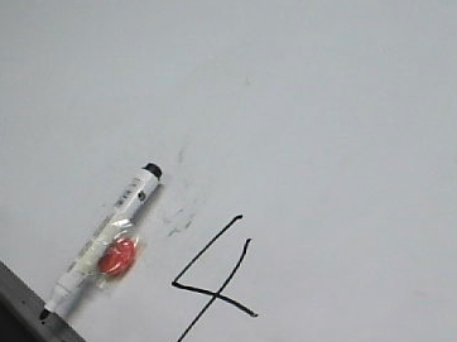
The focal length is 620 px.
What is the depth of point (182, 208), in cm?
41.8
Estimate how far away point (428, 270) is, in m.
0.30
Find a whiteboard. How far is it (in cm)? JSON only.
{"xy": [388, 105], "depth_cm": 36.8}
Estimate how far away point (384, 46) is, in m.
0.39
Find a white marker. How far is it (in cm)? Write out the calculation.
Location: (143, 184)
Opposite edges: (43, 319), (157, 166)
Apparent size = √((157 - 43)² + (319 - 166)²) = 191 px
Physical size ≈ 13.4 cm
Distance = focal length × physical size / apparent size = 620 × 13.4 / 191 = 43.5 cm
